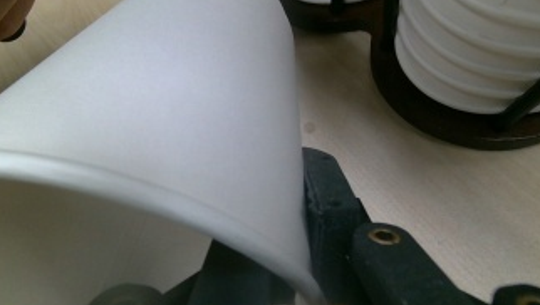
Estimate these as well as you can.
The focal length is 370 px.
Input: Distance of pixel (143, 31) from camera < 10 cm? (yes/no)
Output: Yes.
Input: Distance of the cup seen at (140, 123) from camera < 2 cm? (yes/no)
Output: No.
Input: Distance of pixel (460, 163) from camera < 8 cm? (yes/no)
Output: No.
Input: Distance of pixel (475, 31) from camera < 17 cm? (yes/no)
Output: Yes.
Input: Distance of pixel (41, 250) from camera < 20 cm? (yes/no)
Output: Yes.
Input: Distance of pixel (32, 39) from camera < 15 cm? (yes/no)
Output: No.
